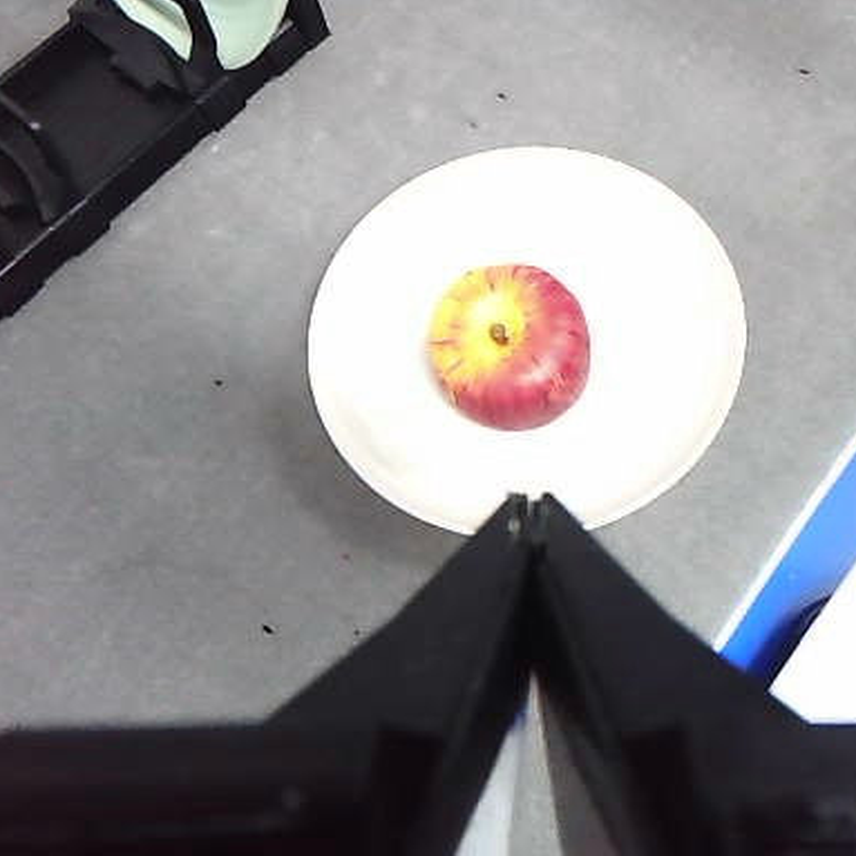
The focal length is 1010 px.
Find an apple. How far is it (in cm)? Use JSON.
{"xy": [506, 329], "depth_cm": 44.0}
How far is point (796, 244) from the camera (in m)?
0.50
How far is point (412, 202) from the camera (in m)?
0.50
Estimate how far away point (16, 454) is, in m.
0.48
